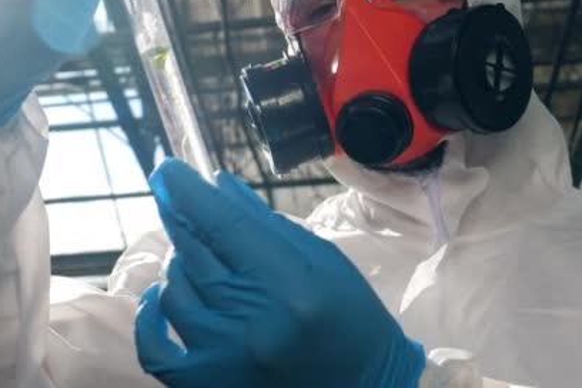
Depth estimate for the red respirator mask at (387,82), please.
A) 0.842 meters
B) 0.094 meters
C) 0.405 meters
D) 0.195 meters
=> A)
